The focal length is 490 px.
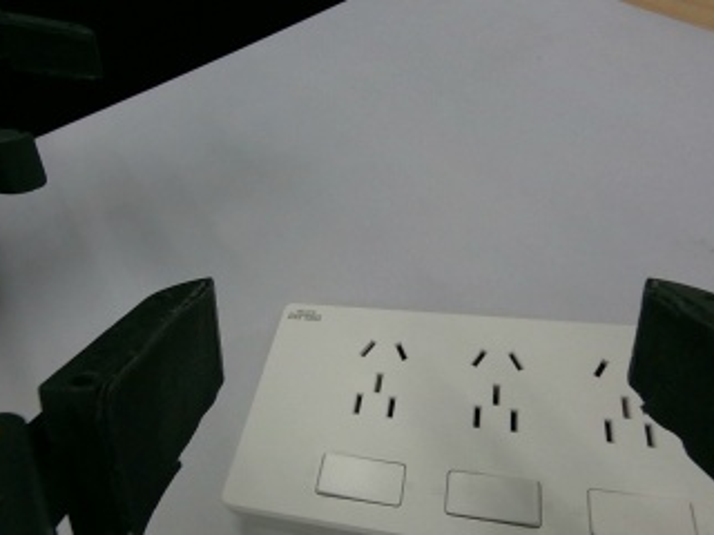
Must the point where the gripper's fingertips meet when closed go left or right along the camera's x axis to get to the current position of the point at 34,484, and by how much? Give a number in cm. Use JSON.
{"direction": "left", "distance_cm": 5.0}

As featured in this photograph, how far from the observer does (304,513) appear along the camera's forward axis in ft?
0.530

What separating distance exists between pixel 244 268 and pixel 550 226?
164 millimetres

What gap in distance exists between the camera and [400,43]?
1.269ft

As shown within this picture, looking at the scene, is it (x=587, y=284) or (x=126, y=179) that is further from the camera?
(x=126, y=179)

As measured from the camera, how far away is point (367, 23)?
16.44 inches

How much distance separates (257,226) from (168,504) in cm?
14.9

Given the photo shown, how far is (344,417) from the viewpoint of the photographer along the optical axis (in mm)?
179

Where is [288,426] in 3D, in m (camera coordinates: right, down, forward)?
(-0.025, 0.059, 0.181)

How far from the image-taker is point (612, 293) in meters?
0.216

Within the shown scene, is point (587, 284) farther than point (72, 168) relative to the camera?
No

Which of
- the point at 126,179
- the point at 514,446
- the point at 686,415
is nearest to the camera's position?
the point at 686,415

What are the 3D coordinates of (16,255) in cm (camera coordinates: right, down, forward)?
(-20.8, -0.7, 30.5)

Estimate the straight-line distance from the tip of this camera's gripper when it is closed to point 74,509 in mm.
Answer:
74

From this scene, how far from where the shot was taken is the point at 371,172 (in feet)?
0.972

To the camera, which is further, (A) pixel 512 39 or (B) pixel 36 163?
(A) pixel 512 39

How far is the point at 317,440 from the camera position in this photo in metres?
0.176

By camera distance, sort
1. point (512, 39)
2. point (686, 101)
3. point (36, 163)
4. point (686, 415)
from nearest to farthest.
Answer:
point (686, 415) → point (36, 163) → point (686, 101) → point (512, 39)

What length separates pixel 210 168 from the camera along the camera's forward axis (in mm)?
327

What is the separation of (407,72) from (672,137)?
183 millimetres

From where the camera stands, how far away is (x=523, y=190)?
0.870 ft

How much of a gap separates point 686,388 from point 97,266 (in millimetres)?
294

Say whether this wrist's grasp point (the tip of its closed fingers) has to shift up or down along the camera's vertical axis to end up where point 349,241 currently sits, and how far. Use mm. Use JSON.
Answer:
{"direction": "up", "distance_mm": 20}

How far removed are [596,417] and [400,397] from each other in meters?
0.068

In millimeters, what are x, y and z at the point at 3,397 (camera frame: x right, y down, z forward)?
(-171, 63, 242)

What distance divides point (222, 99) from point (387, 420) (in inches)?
11.74

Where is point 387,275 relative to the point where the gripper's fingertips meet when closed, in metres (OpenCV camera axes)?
(0.001, -0.002, 0.134)
